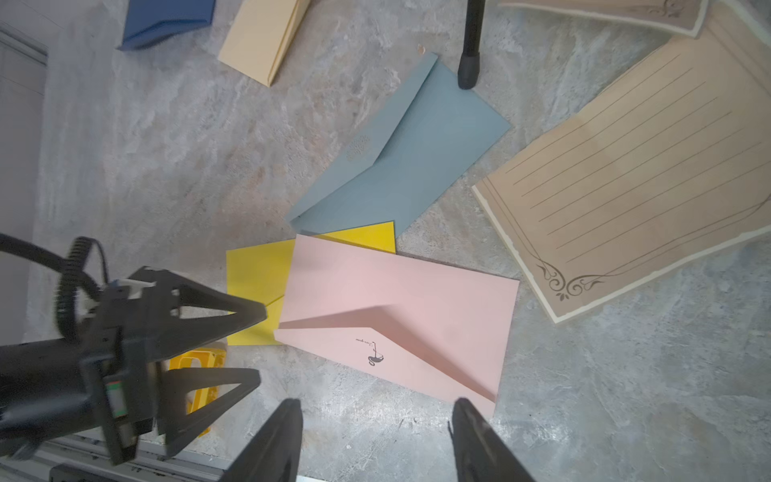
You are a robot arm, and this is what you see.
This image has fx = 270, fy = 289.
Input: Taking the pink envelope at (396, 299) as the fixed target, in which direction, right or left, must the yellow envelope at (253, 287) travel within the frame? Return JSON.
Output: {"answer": "right"}
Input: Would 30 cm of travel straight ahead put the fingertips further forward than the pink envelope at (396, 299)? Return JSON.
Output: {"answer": true}
